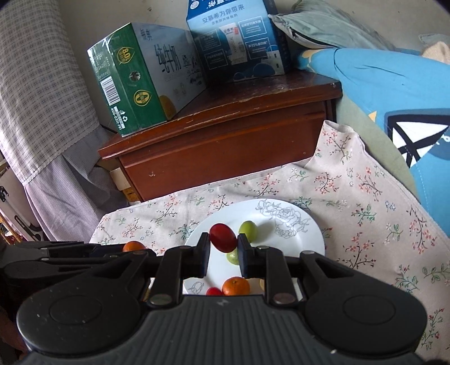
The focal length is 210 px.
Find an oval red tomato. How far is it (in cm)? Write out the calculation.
Position in the image: (223, 237)
Edge pixels: (212, 226), (233, 250)
Size in the image = sqrt((233 - 212)^2 + (250 - 226)^2) = 32 px
True size ≈ 2.2 cm
Distance from the camera = focal length * true size / size in the image = 210 * 2.2 / 32 = 14.4 cm
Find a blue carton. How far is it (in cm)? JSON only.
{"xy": [239, 36], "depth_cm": 43.0}
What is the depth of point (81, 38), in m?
0.516
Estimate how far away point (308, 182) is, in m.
0.355
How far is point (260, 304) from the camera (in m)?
0.054
